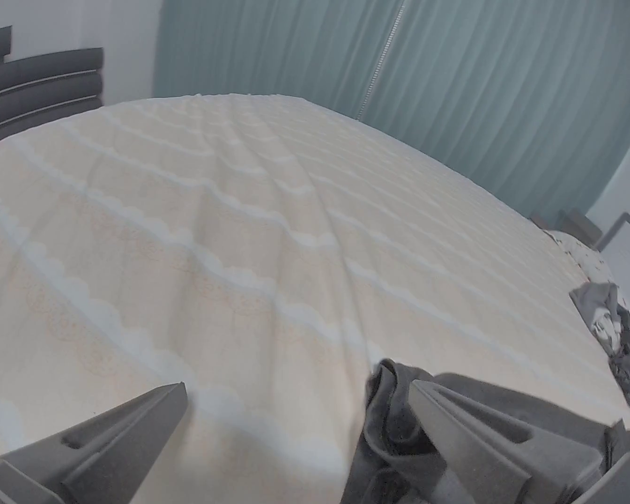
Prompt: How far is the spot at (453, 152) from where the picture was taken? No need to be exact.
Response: That's 131 cm.

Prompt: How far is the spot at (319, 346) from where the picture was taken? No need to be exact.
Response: That's 15 cm.

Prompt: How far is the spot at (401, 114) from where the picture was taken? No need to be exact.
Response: That's 130 cm.

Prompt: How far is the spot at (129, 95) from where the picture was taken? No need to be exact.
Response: That's 132 cm.

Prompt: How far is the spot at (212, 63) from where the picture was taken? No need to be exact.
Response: That's 126 cm.

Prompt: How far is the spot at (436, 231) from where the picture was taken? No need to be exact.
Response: That's 36 cm.

